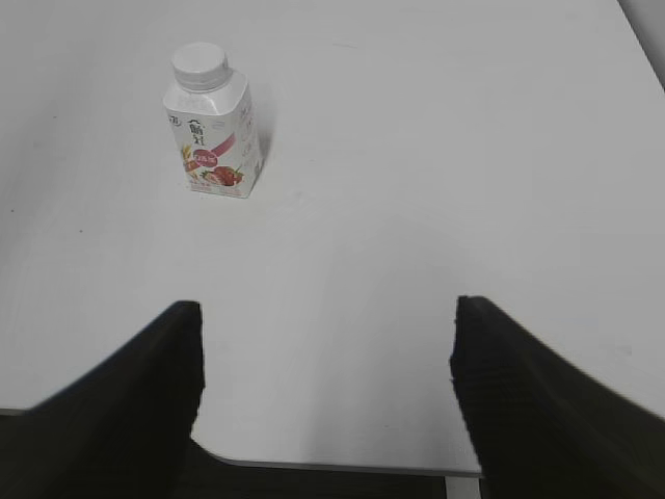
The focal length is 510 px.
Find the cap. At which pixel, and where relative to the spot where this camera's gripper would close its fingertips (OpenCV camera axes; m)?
[200,64], offset (-0.093, -0.142, 0.239)

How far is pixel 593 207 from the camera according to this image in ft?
1.422

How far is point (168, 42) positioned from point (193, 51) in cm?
25.6

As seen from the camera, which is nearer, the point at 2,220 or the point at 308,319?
the point at 308,319

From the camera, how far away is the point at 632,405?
76 millimetres

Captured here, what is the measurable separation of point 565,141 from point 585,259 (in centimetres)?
13.0

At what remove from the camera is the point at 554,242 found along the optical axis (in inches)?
16.30

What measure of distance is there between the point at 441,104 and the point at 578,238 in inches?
7.45

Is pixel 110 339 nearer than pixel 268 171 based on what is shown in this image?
Yes

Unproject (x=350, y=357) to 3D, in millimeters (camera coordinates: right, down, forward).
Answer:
(11, 91, 365)

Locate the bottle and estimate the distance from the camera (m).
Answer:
[210, 136], 0.385 m

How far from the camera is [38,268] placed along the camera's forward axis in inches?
16.42

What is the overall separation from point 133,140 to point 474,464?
40.9cm

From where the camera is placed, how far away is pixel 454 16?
1.972ft

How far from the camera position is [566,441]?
0.227 feet

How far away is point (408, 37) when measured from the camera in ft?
1.904

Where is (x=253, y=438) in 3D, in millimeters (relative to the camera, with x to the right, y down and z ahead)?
(-53, 136, 335)

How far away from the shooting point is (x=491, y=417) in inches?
3.89

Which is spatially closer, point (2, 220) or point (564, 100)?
point (2, 220)
